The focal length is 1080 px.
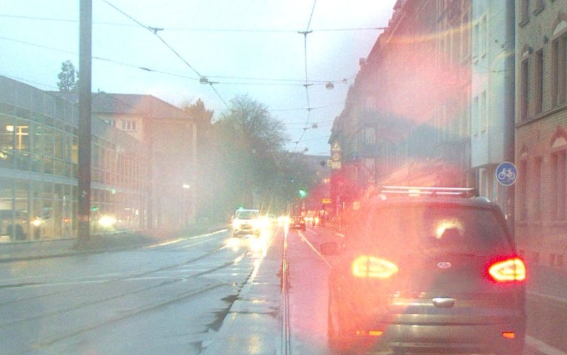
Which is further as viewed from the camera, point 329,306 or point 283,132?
point 283,132

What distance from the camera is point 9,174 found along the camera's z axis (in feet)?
160

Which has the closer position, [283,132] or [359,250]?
[359,250]

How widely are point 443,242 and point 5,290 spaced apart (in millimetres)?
14784

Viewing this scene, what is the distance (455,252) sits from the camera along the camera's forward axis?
9523 millimetres

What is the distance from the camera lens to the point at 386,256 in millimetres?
9571

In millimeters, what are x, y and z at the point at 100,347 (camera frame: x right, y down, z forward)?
(-2070, 1849, 12423)

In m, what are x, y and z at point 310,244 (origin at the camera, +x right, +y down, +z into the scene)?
(0.24, 0.57, 9.69)

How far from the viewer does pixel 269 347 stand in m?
9.53

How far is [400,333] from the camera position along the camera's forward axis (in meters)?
9.47

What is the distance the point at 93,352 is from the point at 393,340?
411cm

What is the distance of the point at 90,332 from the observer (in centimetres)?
1384

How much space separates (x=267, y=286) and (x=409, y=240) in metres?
1.31

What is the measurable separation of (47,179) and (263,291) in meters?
46.5

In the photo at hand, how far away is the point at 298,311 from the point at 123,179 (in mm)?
69063

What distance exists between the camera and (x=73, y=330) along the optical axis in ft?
46.6

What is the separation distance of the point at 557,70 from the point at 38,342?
78.1ft

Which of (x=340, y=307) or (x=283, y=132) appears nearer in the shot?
(x=340, y=307)

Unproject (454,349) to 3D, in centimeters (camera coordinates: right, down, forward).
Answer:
(152, 146, 948)

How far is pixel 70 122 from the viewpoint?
59.2 meters

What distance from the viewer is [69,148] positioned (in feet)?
193
